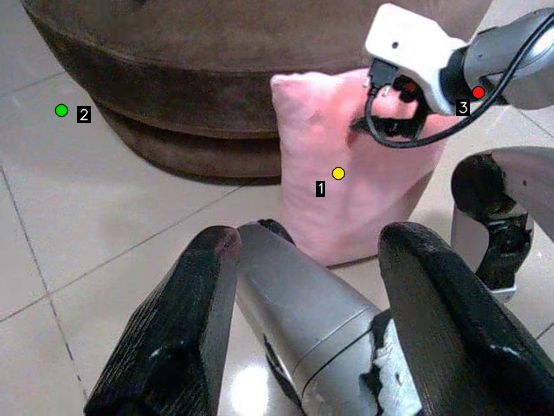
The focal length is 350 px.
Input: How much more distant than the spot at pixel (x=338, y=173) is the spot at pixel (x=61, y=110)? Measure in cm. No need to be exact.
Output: by 36 cm
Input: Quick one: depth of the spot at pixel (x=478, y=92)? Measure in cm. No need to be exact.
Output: Estimated at 30 cm.
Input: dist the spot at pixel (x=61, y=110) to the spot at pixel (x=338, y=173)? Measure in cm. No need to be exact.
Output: Roughly 71 cm in a straight line.
